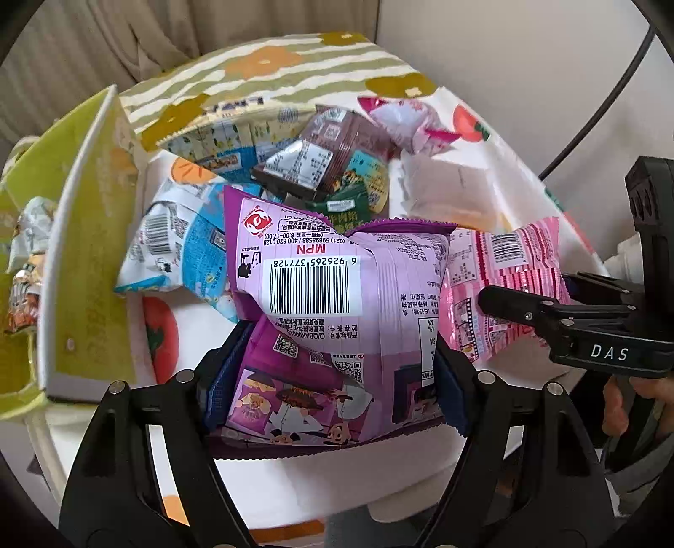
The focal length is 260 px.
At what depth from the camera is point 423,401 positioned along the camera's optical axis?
0.287ft

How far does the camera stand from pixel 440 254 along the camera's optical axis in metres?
0.105

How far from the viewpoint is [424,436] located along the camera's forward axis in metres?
0.171

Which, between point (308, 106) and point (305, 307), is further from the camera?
point (308, 106)

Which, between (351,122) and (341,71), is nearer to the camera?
(351,122)

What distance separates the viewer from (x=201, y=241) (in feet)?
0.522

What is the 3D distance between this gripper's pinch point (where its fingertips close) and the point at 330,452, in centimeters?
12.4

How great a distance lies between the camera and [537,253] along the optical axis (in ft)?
0.483

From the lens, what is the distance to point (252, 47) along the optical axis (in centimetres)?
85.0

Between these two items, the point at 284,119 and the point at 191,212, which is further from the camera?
the point at 284,119

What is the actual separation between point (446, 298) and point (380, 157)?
0.140m

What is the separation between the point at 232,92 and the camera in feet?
2.307

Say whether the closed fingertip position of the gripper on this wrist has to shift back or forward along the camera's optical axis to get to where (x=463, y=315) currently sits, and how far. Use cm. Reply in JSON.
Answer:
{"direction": "forward", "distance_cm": 3.7}

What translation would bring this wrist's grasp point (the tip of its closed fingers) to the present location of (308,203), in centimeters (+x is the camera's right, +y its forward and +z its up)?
(-2.3, 7.8, 8.1)

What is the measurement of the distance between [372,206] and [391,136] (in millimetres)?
89

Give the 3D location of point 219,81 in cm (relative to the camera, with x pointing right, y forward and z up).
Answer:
(-44.6, 74.1, 67.7)

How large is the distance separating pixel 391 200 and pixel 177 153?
0.674 feet

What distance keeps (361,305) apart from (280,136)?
172mm

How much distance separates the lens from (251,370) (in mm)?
82

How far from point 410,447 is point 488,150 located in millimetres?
355

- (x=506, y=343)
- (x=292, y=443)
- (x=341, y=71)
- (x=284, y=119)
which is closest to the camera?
(x=292, y=443)

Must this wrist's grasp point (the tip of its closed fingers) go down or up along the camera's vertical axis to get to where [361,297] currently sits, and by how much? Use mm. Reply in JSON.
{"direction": "up", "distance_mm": 22}

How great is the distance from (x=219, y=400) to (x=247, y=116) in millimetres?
195

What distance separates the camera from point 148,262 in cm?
15.9

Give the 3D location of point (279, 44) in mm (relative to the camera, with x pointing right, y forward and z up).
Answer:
(-263, 864, 989)

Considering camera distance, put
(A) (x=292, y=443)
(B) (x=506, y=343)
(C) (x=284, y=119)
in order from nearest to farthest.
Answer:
(A) (x=292, y=443) → (B) (x=506, y=343) → (C) (x=284, y=119)

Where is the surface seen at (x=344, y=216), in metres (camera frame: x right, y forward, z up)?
(0.006, 0.213, 0.036)
